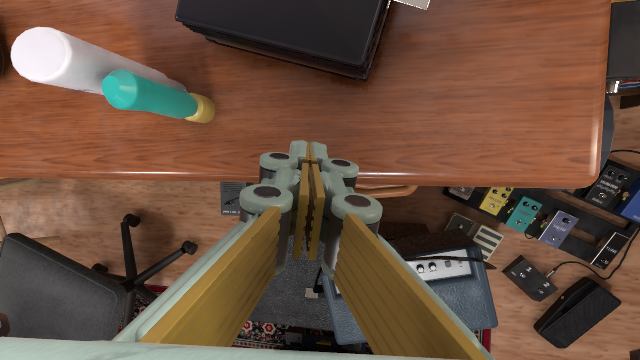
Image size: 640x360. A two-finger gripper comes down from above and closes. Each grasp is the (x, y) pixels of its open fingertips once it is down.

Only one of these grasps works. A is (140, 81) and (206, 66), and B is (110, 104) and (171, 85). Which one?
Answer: B

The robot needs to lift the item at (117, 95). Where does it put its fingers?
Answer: [[134, 122], [145, 64]]

